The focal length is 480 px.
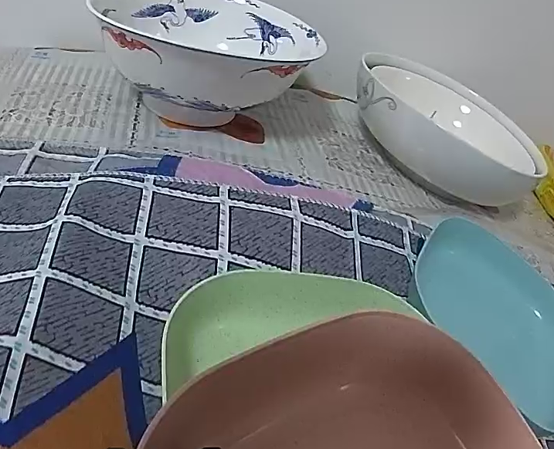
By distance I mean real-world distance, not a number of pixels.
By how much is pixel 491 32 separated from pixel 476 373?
462mm

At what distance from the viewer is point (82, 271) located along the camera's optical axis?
19.8cm

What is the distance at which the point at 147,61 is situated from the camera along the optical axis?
289mm

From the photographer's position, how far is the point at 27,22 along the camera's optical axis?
0.391 metres

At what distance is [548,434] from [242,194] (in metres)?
0.224

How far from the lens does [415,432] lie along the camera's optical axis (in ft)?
0.500

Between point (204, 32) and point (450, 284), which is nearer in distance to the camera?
point (450, 284)

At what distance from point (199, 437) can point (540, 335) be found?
0.280m

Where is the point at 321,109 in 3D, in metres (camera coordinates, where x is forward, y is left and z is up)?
(0.463, -0.047, 0.115)

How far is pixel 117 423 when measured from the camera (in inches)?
6.17

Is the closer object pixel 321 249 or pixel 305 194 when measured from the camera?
pixel 321 249

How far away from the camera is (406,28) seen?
1.539ft

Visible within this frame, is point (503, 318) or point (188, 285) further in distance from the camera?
point (503, 318)

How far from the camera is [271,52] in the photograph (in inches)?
15.92

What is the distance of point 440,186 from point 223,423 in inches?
12.30

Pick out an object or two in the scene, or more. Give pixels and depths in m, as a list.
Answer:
- green plate [269, 315]: 0.218 m
- blue plate [501, 315]: 0.305 m
- crane-patterned bowl [209, 37]: 0.417 m

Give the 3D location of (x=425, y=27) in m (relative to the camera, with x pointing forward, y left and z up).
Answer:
(0.470, -0.168, 0.218)

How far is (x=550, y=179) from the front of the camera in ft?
1.651
